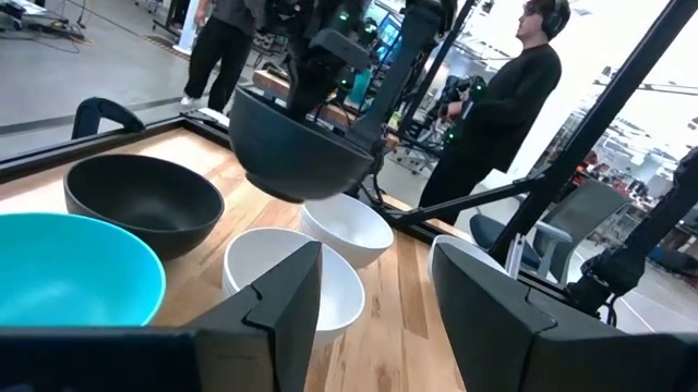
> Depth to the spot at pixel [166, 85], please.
Relative to the camera, the spot at pixel [166, 85] sits at a depth of 3649 mm.
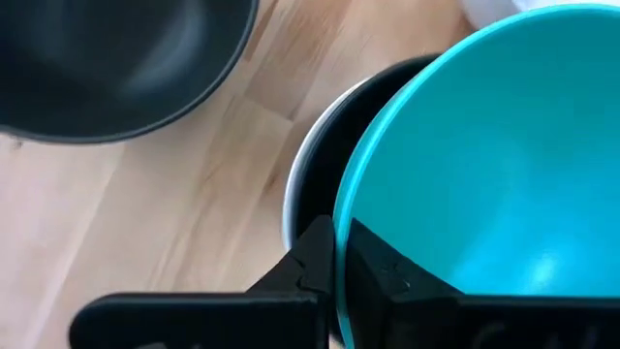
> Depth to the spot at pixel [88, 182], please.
Relative to the camera, the spot at pixel [88, 182] sits at a depth of 199 mm.
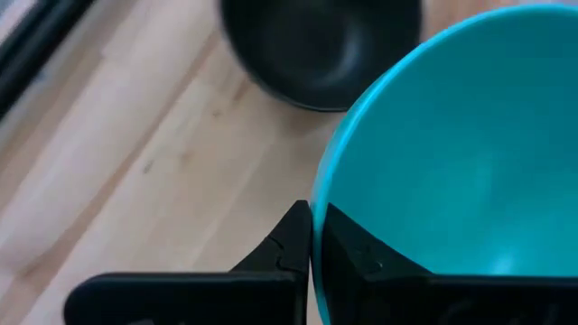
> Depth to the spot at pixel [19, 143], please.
Relative to the camera, the spot at pixel [19, 143] sits at a depth of 228 mm.
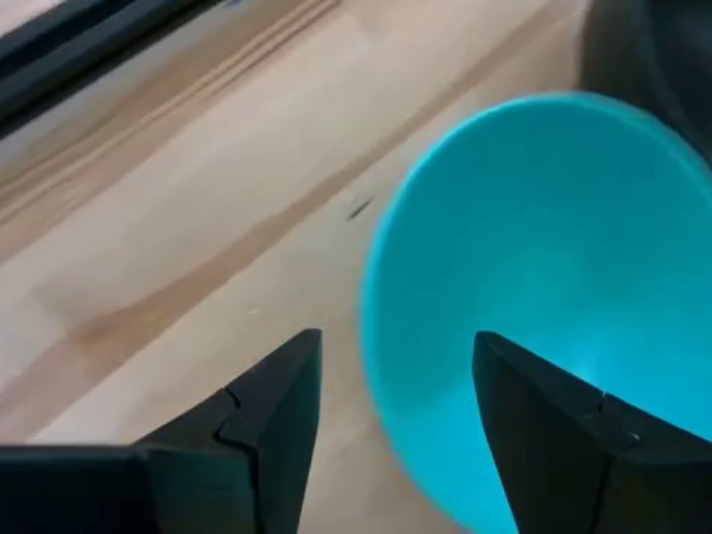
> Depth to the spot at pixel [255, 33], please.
Relative to the camera, the spot at pixel [255, 33] sits at a depth of 213 mm.
